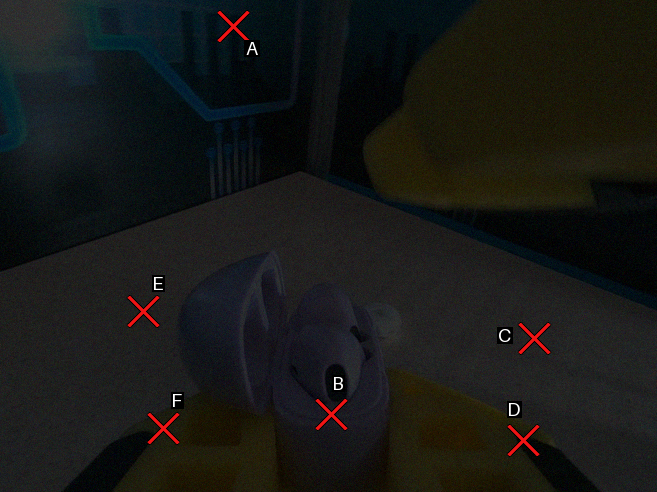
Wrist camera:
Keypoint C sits forty-nine centimetres from the camera.
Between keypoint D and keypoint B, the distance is three centimetres.
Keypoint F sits six centimetres from the camera.
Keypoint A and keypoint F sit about sixty-eight centimetres from each other.
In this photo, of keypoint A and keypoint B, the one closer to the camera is keypoint B.
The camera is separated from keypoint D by six centimetres.
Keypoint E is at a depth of forty-five centimetres.
